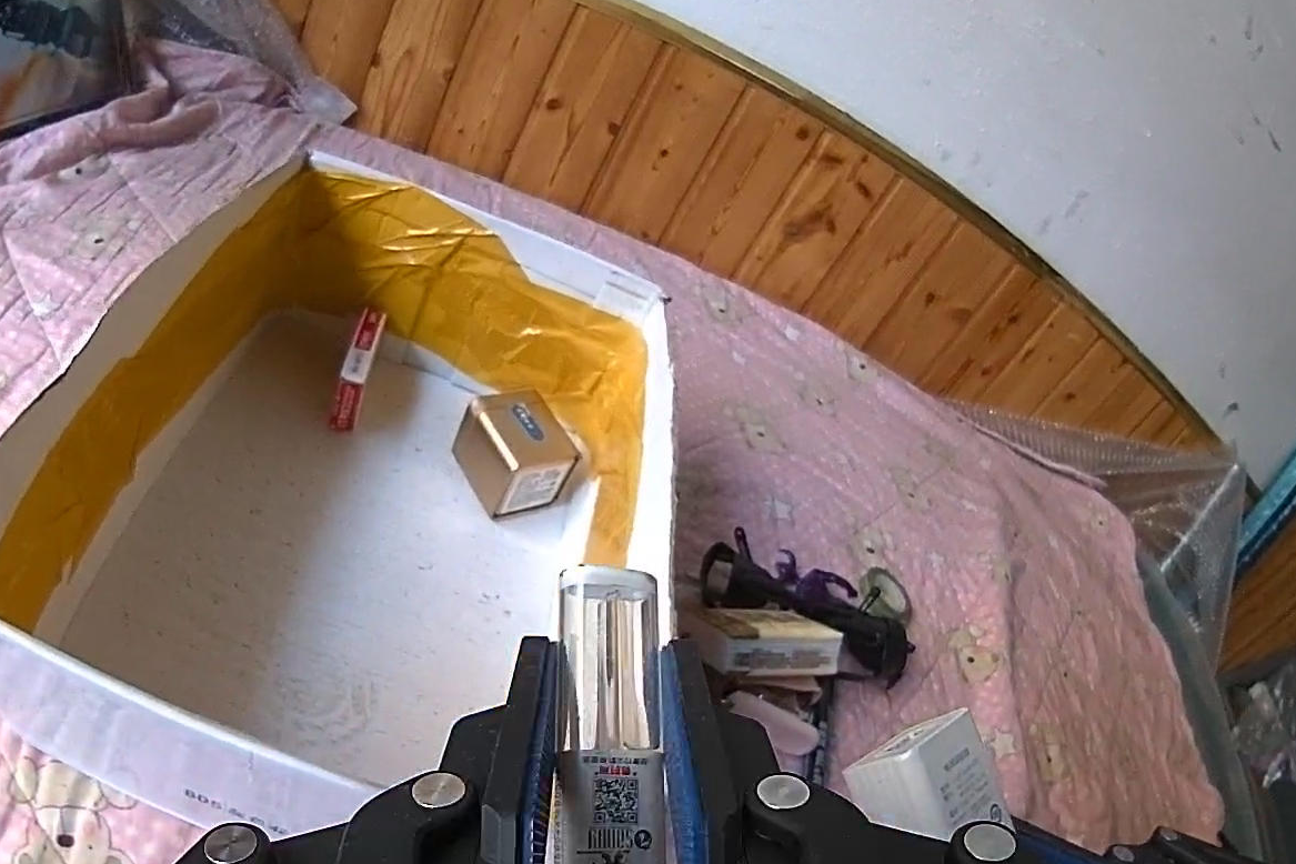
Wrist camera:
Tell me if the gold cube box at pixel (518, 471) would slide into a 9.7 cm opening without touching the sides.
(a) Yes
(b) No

a

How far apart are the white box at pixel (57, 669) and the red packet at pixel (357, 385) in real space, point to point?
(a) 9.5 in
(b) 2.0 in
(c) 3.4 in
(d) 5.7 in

a

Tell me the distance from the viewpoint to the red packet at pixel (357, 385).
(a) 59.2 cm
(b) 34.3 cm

b

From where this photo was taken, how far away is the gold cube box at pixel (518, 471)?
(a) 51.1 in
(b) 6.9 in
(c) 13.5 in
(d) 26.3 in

c

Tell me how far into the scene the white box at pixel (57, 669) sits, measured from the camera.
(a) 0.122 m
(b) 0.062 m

a

